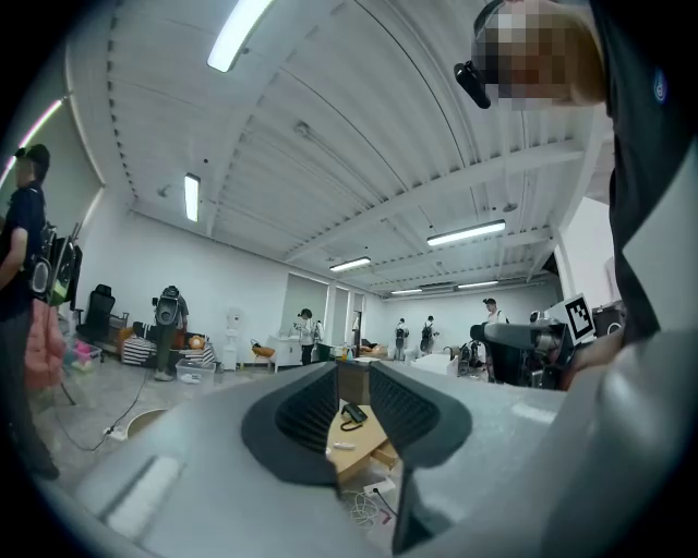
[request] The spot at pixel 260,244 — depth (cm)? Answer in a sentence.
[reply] The spot at pixel 260,244 has a depth from the camera of 358.2cm.
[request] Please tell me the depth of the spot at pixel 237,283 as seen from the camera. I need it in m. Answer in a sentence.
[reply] The spot at pixel 237,283 is at a depth of 3.235m.
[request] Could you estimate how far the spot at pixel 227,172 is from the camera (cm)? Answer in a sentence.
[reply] In camera coordinates, the spot at pixel 227,172 has a depth of 156.2cm.
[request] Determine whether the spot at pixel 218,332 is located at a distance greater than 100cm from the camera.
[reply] Yes.
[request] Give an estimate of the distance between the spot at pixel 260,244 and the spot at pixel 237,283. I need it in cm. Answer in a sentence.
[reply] The estimated distance from the spot at pixel 237,283 to the spot at pixel 260,244 is 106.5cm.
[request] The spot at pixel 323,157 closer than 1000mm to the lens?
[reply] No.
